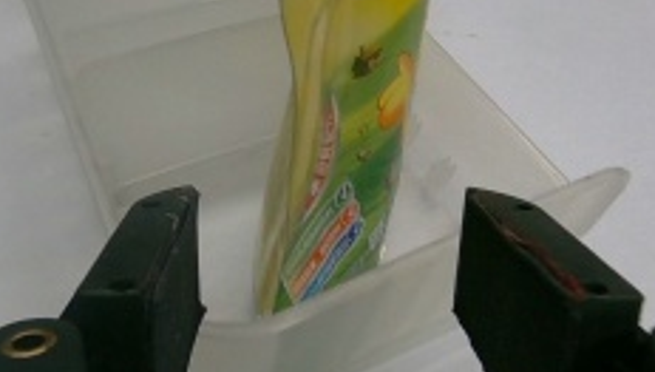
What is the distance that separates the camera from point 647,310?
243 mm

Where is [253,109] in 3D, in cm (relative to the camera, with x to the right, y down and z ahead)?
(-3.4, -3.5, 28.0)

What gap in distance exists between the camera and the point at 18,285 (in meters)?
0.213

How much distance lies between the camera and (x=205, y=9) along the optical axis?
306mm

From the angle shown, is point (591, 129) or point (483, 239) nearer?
point (483, 239)

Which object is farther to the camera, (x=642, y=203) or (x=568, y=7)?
(x=568, y=7)

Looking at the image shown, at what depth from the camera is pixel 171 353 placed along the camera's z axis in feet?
0.273

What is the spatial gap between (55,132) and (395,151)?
0.504 ft

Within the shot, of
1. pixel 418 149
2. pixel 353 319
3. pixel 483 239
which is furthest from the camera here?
pixel 418 149

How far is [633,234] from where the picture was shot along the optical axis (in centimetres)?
26.5

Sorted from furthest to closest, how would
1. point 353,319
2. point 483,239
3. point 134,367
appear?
point 353,319 > point 483,239 > point 134,367

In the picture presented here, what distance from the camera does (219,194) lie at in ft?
0.817

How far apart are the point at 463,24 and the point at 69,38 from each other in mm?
203

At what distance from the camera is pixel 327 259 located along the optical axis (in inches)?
7.21

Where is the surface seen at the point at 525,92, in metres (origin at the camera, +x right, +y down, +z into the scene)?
(0.096, -0.046, 0.313)

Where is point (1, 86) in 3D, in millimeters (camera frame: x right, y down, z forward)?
(-150, -46, 271)

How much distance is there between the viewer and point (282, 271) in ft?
0.566

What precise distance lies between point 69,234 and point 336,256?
11.1 centimetres

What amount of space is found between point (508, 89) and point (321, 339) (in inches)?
7.84

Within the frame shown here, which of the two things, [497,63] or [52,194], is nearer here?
[52,194]

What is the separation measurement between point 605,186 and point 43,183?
20.2cm

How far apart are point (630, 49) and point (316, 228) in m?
0.251

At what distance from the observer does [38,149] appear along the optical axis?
252mm
